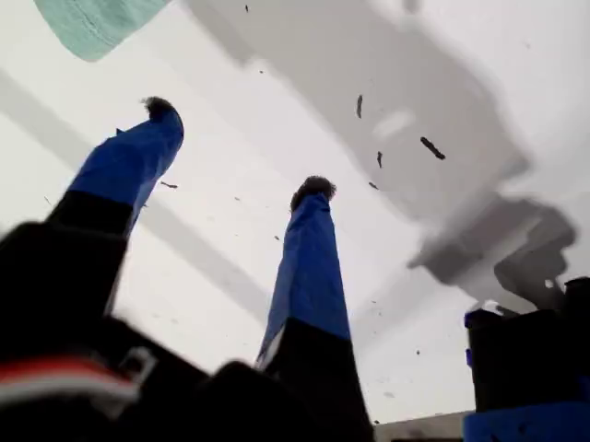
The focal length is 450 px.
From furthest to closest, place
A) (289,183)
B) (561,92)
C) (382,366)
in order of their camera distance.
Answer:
(382,366)
(289,183)
(561,92)

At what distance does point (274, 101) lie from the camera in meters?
0.21

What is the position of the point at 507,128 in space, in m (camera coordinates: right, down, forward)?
(0.089, -0.038, 0.188)

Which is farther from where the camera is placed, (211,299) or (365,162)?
(211,299)

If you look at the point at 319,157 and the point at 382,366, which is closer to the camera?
the point at 319,157

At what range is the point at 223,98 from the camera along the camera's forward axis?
216 millimetres

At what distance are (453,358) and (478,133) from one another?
176 millimetres

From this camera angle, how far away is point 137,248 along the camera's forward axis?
32.0cm

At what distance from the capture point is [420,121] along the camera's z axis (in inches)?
7.73

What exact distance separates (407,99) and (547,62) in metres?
0.05

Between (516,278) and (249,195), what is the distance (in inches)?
5.96

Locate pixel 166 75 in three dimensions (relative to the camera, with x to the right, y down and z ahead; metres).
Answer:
(-0.060, -0.070, 0.216)

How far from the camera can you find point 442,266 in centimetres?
25.3

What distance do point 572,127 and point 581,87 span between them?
1.7cm

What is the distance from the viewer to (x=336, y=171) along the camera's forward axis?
8.96 inches

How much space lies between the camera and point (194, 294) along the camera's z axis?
1.115 ft

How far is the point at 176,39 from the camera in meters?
0.20
